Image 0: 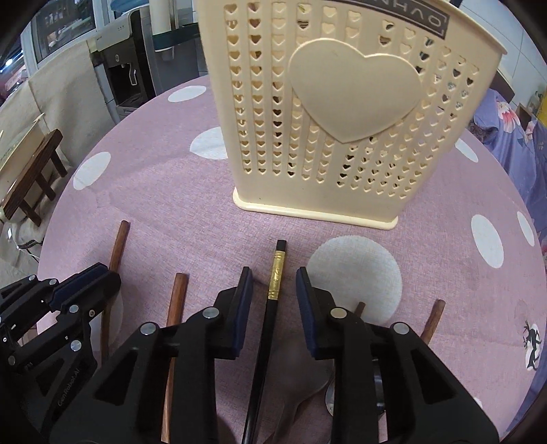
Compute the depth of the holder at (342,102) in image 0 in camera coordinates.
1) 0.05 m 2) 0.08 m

2

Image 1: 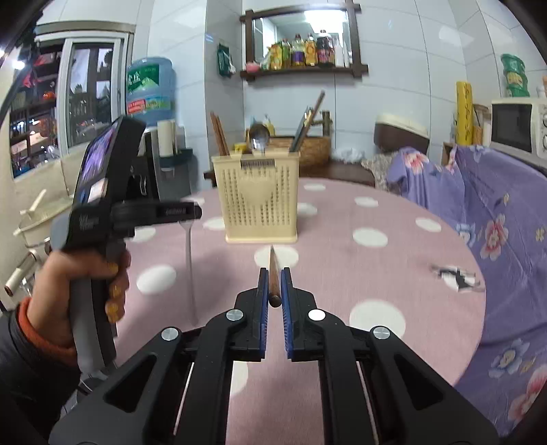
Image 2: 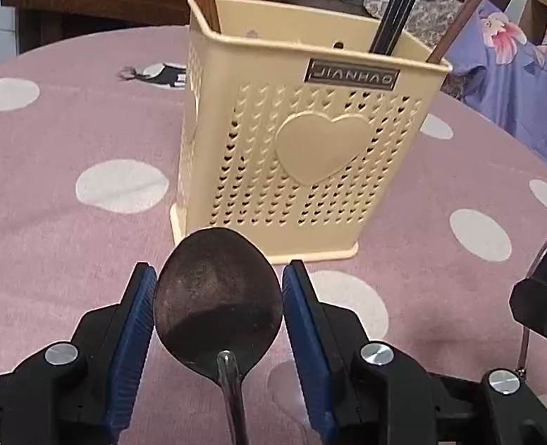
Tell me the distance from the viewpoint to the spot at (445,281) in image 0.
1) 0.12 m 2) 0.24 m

1

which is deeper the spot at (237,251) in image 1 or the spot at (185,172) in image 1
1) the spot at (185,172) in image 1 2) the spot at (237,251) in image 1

1

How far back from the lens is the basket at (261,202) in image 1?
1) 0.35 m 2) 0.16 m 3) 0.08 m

1

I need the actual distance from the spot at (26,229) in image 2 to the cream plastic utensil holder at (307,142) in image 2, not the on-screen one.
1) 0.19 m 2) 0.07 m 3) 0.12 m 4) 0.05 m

1

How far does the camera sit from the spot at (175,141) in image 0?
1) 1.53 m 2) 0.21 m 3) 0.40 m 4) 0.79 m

2

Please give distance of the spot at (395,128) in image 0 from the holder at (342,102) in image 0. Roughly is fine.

0.03 m

